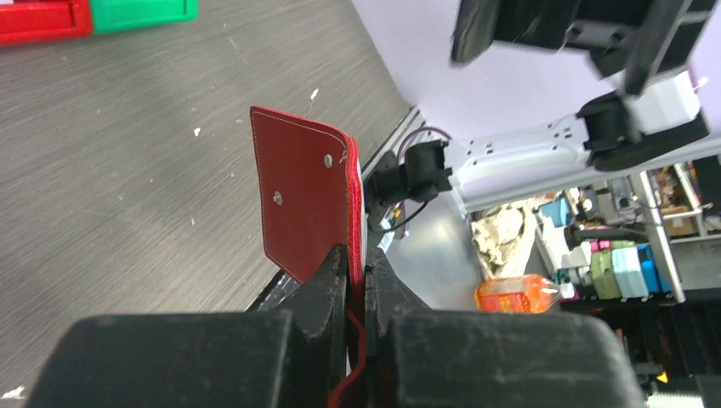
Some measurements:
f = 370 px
- Work out which of point (213,71) and point (58,155) is closer to the camera.
A. point (58,155)
B. point (213,71)
- A
- Can you tell me whether point (534,70) or point (38,53) is closer to the camera?
A. point (534,70)
B. point (38,53)
- B
- Find the distance between point (630,128) and the camera.
A. 0.461 m
B. 0.903 m
C. 0.120 m
D. 0.235 m
- A
- What's the range from the camera to point (163,170)?
A. 0.381 m
B. 0.118 m
C. 0.212 m
D. 0.685 m
- A
